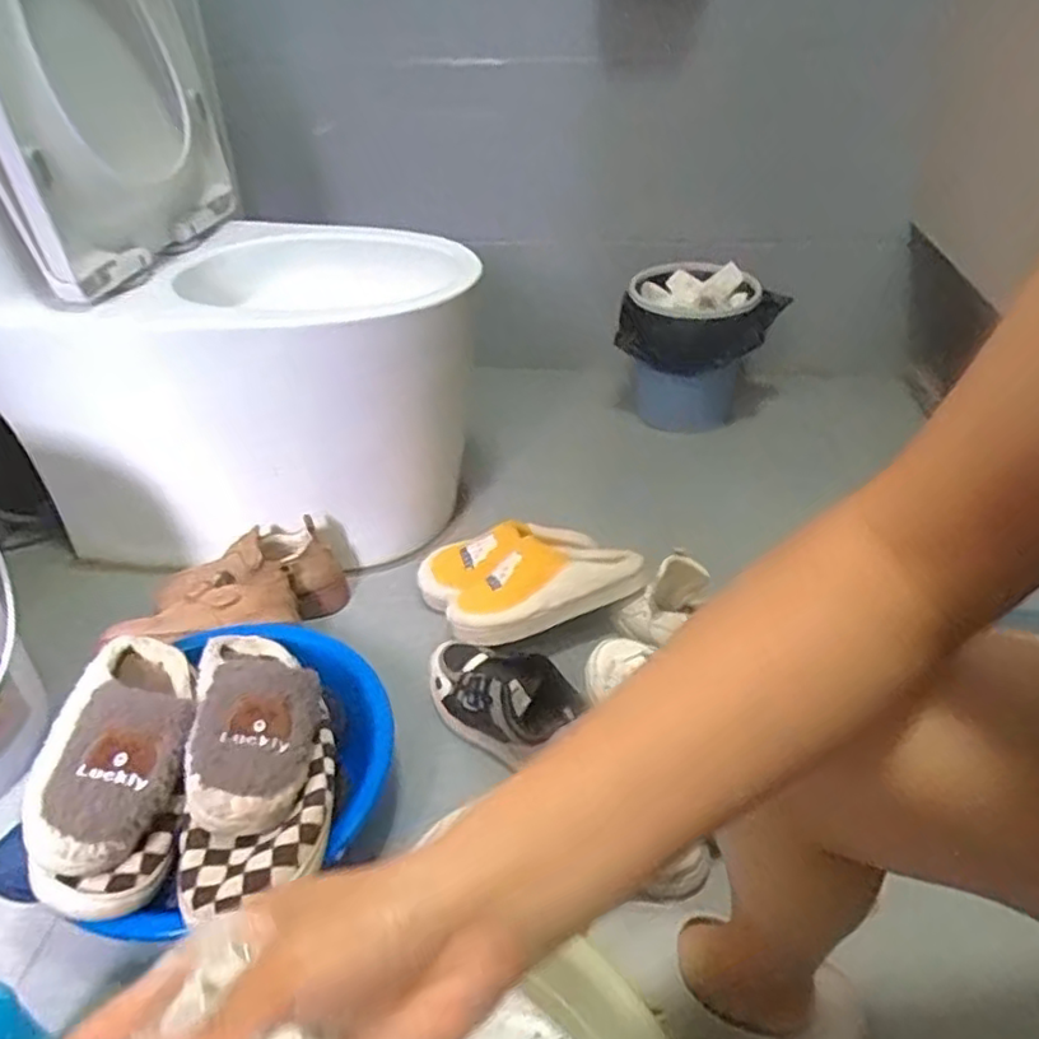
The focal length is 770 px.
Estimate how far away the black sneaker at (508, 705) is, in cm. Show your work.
Edges: (445, 642), (537, 750)
Physical size across the line of sight: about 16.2 cm
Apparent size = sqrt((537 - 445)^2 + (750 - 642)^2) = 142 px
Depth = focal length * physical size / apparent size = 770 * 16.2 / 142 = 87.8 cm
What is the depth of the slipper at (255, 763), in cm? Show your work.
Edges: (250, 636), (229, 911)
Physical size across the line of sight: about 25.5 cm
Apparent size = sqrt((250 - 229)^2 + (911 - 636)^2) = 276 px
Depth = focal length * physical size / apparent size = 770 * 25.5 / 276 = 71.1 cm
